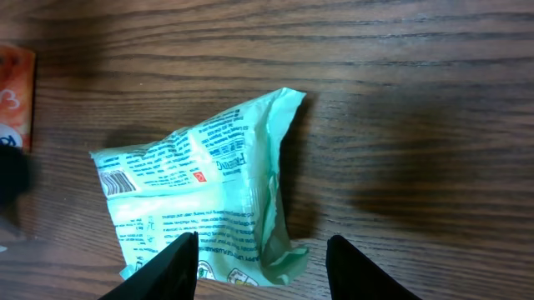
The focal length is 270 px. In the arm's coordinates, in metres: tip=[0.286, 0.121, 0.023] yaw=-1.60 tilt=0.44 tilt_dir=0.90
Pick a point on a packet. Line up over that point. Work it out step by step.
Packet: at (192, 182)
Where the gripper would land: (271, 238)
Offset right in the image ≈ -0.037 m
Offset up in the image ≈ 0.017 m
Image right, in the arm's axes = (cos(yaw), sin(yaw)) = (cos(-1.60), sin(-1.60)) = (-0.029, -1.000)
Image up, in the arm's axes = (-sin(yaw), cos(yaw)) = (1.000, -0.029)
Move = offset right × image right + offset up × image up = -0.037 × (-0.029, -1.000) + 0.017 × (1.000, -0.029) = (0.018, 0.037) m
Goal = tip + move = (0.286, 0.121) + (0.018, 0.037) = (0.304, 0.158) m
Distance to move = √(0.018² + 0.037²) = 0.041 m
Lined up before moving (within 0.02 m)? 0.041 ≥ 0.02, so no
